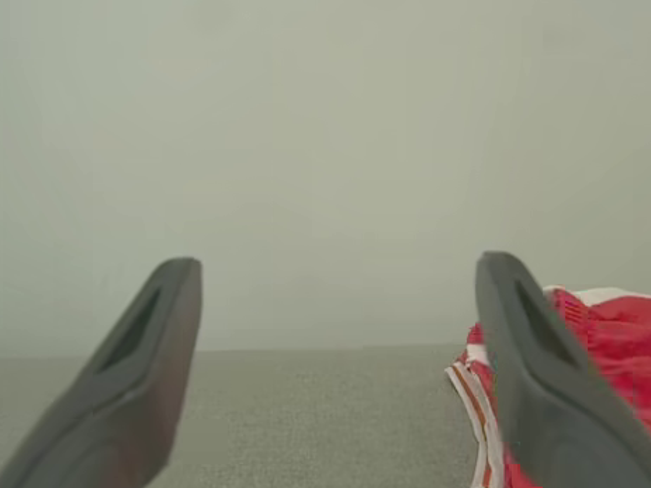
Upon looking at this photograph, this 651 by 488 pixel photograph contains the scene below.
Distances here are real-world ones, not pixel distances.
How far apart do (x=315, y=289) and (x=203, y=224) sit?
119 millimetres

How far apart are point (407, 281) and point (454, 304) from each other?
0.051 m

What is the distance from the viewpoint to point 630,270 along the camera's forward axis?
2.078 feet

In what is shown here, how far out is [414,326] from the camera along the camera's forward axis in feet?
2.162

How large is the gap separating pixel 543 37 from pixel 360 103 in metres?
0.164

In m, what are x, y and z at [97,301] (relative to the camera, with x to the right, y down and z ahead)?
(-0.214, 0.054, 0.665)

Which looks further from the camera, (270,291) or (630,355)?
(270,291)

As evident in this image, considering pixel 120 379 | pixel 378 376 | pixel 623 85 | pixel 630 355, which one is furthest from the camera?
pixel 623 85

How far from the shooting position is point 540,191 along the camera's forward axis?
2.021ft

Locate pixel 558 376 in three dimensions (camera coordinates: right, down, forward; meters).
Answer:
(0.028, 0.016, 0.081)

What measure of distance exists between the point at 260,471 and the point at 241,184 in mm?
321

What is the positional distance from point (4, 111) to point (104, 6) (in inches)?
5.08

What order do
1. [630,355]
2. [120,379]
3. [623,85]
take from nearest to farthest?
[120,379] < [630,355] < [623,85]

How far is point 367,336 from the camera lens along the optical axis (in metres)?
0.664

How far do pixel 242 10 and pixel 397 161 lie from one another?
18.1 cm

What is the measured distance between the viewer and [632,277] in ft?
2.084

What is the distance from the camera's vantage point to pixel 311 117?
605mm

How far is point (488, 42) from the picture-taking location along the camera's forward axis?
0.582 metres

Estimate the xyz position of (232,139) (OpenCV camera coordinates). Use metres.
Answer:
(-0.080, -0.092, 0.614)

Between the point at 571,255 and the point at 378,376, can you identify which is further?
the point at 571,255

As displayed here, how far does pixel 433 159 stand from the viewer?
61.2cm

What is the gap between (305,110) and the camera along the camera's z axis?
604mm
